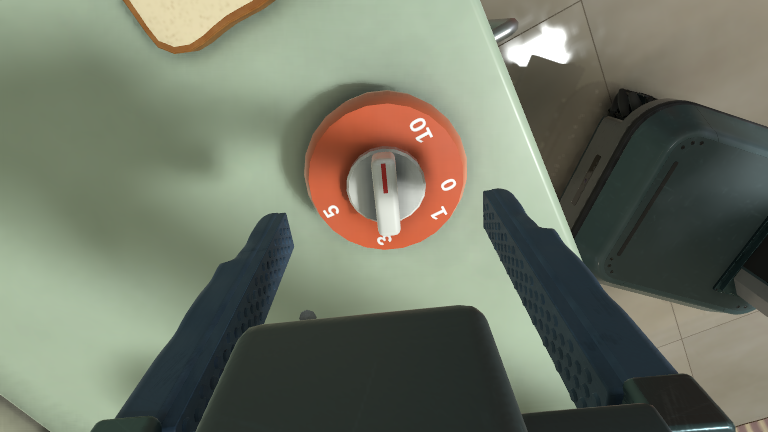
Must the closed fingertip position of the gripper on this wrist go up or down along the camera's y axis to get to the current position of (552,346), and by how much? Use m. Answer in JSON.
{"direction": "down", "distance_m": 0.031}

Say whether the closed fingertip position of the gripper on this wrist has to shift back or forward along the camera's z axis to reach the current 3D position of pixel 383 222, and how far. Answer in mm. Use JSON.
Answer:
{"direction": "forward", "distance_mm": 22}

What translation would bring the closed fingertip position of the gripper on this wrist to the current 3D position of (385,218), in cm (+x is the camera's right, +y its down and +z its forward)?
(0.0, 0.0, 2.1)

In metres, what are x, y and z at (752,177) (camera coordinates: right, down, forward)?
(0.807, -0.084, 0.878)

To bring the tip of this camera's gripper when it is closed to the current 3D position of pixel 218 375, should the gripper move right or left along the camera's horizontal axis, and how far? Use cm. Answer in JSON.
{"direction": "left", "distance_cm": 4.0}

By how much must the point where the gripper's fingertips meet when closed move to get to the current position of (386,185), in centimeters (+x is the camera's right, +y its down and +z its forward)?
(0.0, -1.5, 1.3)

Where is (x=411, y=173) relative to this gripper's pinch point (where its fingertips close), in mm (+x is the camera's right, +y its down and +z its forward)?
(13, -22, 28)

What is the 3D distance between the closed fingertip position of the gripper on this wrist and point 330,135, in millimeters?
56

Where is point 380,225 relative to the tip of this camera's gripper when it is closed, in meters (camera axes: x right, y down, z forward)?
(-0.002, 0.003, 0.023)

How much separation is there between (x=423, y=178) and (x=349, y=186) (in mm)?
37

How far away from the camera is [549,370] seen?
0.305 m

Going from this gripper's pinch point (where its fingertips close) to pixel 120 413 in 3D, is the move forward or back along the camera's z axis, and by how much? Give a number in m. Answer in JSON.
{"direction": "back", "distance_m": 0.088}

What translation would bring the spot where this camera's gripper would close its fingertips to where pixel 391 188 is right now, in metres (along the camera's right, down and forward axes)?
(0.003, -0.014, 0.014)

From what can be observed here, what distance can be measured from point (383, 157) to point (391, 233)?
1.46 inches

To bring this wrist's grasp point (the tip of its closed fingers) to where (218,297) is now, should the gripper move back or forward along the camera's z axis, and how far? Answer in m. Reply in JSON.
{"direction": "back", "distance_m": 0.055}

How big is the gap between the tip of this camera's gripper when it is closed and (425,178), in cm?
4.8

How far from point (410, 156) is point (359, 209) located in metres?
0.037

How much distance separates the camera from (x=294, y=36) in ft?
0.672

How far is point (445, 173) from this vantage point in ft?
0.674

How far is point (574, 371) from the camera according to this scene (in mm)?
86
